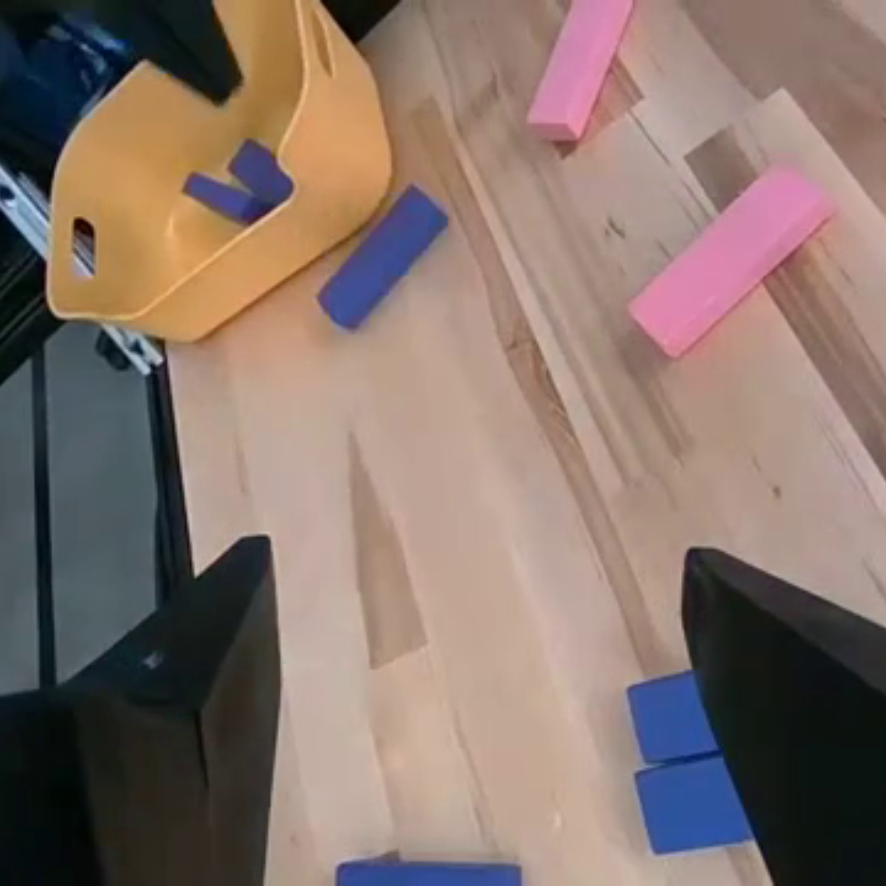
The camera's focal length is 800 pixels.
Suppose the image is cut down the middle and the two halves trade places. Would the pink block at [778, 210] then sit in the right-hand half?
No.
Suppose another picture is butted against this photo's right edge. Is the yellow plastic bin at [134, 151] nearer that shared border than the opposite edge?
No.
